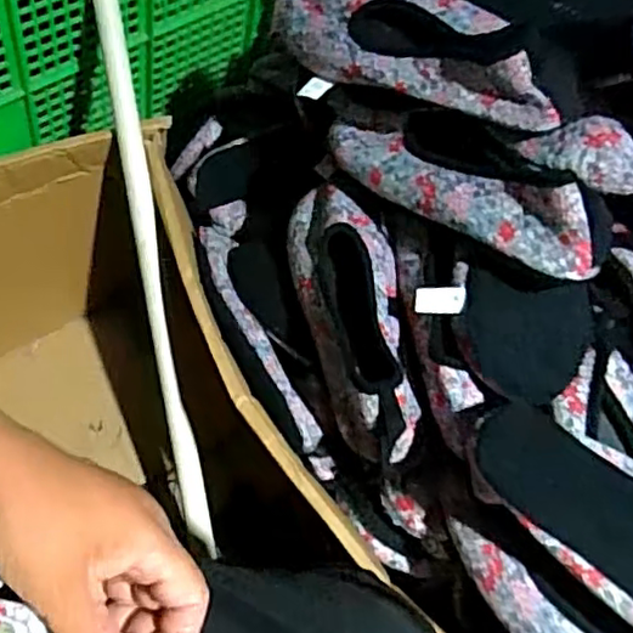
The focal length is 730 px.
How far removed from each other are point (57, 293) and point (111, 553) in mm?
578

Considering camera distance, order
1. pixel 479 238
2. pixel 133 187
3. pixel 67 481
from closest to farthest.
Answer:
pixel 67 481
pixel 479 238
pixel 133 187

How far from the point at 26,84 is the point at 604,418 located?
0.593 m

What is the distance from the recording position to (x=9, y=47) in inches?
25.38

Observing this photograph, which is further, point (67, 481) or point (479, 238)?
point (479, 238)

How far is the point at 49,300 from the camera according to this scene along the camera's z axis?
837mm

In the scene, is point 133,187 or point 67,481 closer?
point 67,481

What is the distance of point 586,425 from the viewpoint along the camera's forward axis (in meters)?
0.575

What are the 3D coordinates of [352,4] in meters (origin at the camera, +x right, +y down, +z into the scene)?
(0.028, -0.265, 0.609)

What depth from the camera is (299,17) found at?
60.7cm

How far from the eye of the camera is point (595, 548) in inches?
20.93

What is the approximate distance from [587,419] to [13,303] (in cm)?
59.8

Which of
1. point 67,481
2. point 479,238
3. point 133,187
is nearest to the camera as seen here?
point 67,481

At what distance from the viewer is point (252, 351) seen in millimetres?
628

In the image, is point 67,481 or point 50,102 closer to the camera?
point 67,481

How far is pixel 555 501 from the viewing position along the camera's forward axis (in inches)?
20.91

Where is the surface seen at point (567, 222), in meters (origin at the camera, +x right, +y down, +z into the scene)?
(0.167, -0.067, 0.532)

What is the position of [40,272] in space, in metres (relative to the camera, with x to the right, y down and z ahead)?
(-0.318, -0.051, 0.797)

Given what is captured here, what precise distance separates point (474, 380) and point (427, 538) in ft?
0.522

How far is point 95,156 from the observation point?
68.9cm

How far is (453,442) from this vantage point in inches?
22.60

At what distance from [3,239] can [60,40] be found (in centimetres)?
21.5

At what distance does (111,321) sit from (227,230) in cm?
20.7
